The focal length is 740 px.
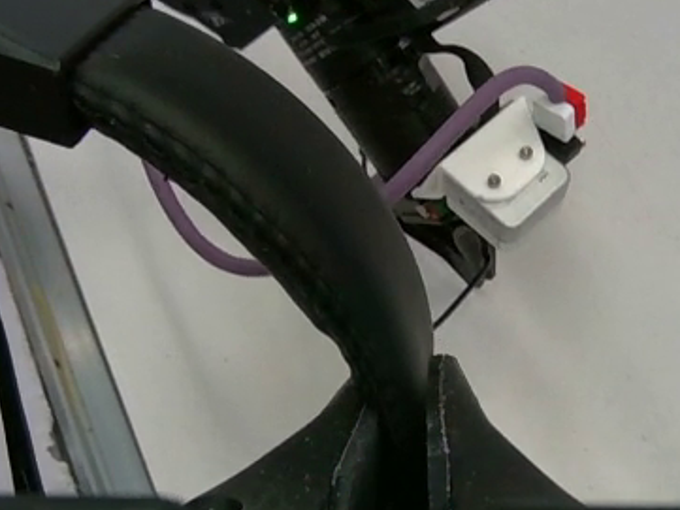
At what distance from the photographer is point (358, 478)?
8.7 cm

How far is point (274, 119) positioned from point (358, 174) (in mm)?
15

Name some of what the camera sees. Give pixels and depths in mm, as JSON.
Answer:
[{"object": "headband", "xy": [311, 187], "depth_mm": 95}]

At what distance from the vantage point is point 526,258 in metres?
0.509

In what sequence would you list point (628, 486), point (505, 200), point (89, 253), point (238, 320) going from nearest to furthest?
point (505, 200) < point (628, 486) < point (238, 320) < point (89, 253)

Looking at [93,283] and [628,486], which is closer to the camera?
[628,486]

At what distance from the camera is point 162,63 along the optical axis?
9.1 cm

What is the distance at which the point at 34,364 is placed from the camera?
0.510 metres

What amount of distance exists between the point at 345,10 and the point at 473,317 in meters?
0.229

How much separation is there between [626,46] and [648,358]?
0.269 metres

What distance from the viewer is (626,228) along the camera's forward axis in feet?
1.674

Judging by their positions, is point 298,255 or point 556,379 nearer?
point 298,255

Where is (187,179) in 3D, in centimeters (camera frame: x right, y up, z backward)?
(-1.8, 0.9, -9.1)

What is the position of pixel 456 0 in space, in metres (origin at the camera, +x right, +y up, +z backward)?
(0.050, 0.109, -0.317)

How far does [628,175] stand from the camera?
1.738 ft

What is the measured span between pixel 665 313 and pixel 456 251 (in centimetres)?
16.2

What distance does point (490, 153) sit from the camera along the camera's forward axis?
0.313 metres

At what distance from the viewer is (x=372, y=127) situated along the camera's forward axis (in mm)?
379
